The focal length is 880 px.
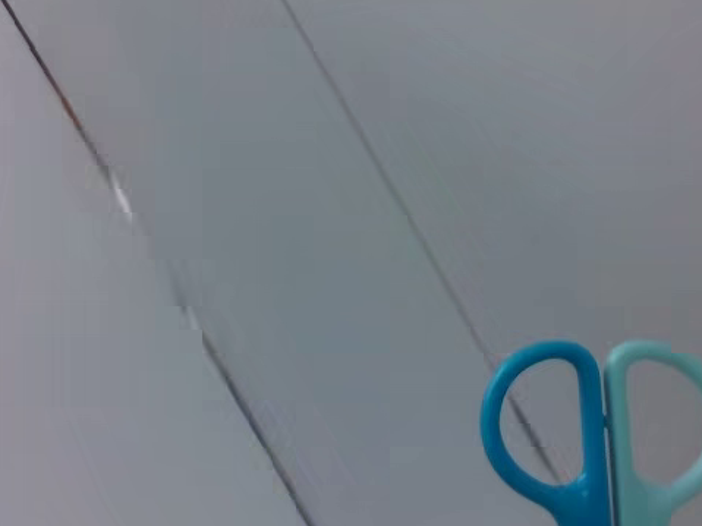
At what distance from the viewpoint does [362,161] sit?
0.603 metres

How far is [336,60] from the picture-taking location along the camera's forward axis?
1.905 feet

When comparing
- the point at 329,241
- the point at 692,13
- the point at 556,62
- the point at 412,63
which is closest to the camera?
the point at 692,13

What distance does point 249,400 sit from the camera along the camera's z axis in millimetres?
786

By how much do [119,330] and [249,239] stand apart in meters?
0.169

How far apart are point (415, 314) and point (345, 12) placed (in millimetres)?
214

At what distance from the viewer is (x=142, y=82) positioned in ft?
2.468

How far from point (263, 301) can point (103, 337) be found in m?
0.164

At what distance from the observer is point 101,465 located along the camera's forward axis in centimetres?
80.3

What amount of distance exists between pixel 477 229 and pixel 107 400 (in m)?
0.420

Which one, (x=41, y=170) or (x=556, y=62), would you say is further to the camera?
(x=41, y=170)

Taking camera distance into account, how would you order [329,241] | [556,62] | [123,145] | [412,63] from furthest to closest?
[123,145], [329,241], [412,63], [556,62]

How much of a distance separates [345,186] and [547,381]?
0.642ft

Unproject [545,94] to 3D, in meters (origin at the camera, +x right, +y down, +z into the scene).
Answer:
(0.104, -0.090, 0.469)

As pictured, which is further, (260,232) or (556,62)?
(260,232)

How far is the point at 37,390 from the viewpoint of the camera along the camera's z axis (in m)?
0.804

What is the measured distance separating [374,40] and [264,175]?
0.588 ft

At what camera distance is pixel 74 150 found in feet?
2.641

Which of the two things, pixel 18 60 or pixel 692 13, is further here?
pixel 18 60

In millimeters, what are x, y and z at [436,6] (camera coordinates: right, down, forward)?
(48, -146, 500)

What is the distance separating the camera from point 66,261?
815 mm

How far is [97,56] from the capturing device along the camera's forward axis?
770mm

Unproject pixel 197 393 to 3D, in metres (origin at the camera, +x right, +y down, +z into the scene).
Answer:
(-0.139, 0.118, 0.820)
